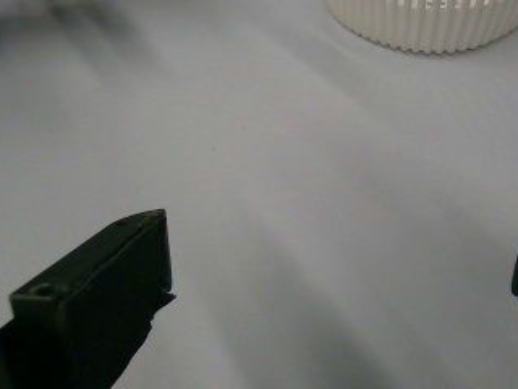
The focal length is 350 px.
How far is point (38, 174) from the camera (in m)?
0.21
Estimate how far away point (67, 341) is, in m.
0.05
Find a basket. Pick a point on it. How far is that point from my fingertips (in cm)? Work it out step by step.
Where the fingertips would meet: at (333, 214), depth ≈ 11.2 cm
Basket: at (428, 20), depth ≈ 20.2 cm
Forward = object depth − fingertip depth = 20.2 − 11.2 = 9.0 cm
Right of the fingertips ≈ 6.2 cm
Down from the fingertips ≈ -10.7 cm
Distance = √(forward² + right² + down²) = √(9.0² + 6.2² + (-10.7)²) = 15.3 cm
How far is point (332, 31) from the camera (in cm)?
24.7
